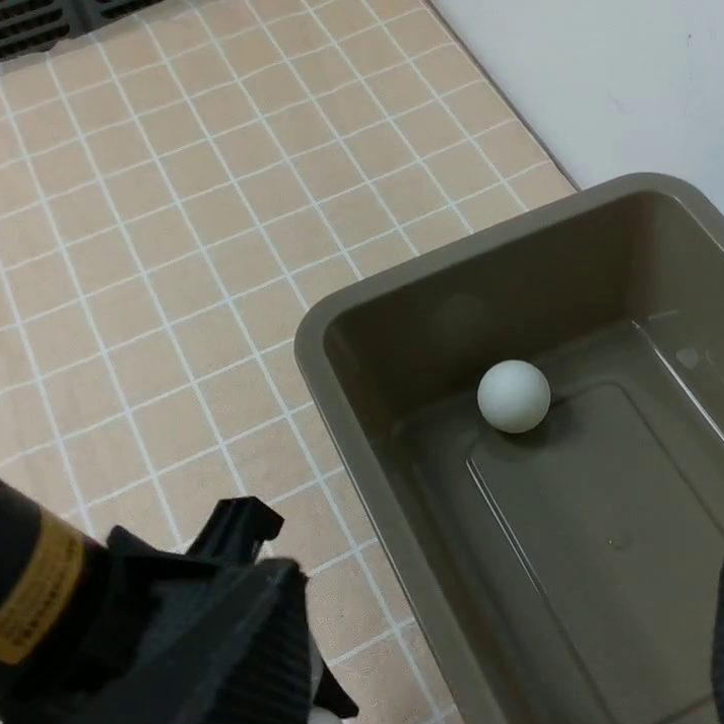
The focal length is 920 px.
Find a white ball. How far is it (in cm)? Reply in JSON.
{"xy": [515, 384], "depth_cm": 49.3}
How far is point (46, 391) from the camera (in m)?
0.541
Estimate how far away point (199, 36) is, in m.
0.723
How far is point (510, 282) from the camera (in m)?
0.499
